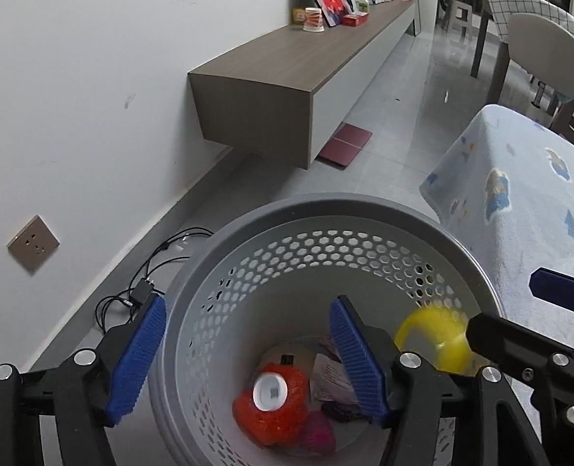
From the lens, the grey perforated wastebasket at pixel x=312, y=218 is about 10 inches away.
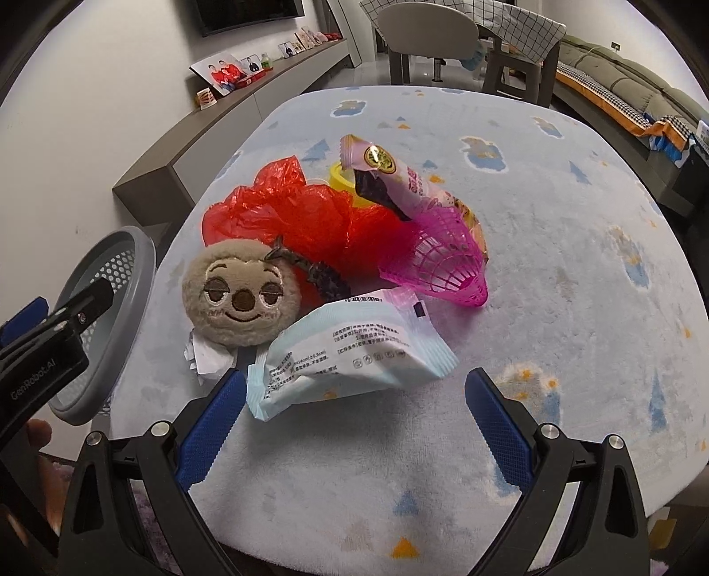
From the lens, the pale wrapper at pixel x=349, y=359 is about 5 inches away.
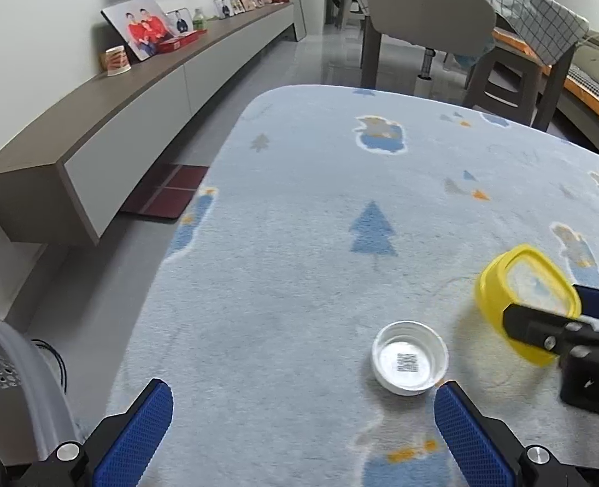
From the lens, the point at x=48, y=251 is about 29 inches away.
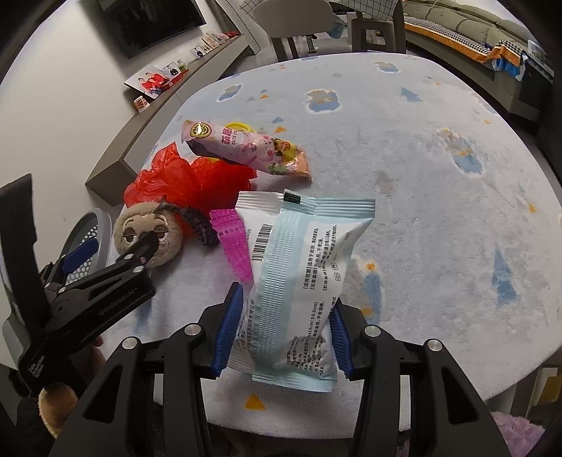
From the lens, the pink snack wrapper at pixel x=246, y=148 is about 7 inches away.
